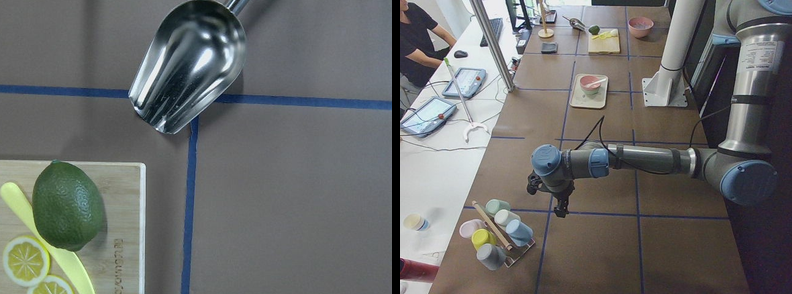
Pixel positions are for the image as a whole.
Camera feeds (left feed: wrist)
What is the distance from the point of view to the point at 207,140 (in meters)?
0.363

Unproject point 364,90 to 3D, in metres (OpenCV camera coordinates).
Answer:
(0.191, -0.064, 0.350)

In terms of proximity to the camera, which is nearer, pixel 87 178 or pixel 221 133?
pixel 87 178

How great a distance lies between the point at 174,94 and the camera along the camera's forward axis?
344mm

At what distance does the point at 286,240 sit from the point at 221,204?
86 mm

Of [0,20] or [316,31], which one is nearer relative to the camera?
[316,31]

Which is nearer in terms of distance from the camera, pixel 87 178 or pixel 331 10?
pixel 87 178

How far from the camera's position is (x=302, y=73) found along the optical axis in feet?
1.161

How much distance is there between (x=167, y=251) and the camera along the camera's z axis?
367 millimetres

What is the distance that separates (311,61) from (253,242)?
0.219 meters

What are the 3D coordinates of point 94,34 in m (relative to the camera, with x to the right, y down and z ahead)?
(-0.121, -0.134, 0.369)

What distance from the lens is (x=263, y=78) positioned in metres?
0.357

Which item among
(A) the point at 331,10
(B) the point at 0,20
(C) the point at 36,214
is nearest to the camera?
(C) the point at 36,214

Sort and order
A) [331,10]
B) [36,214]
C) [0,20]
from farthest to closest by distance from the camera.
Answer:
[0,20], [331,10], [36,214]

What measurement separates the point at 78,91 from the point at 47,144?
0.075m

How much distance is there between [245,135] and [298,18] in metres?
0.146

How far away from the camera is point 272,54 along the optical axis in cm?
35.6

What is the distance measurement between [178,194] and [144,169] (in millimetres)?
50

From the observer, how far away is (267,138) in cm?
35.8

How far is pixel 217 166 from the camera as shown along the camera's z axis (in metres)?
0.362

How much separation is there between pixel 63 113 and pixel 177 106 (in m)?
0.142

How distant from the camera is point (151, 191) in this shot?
36.7 cm

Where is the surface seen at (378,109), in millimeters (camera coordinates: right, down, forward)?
(206, -43, 349)
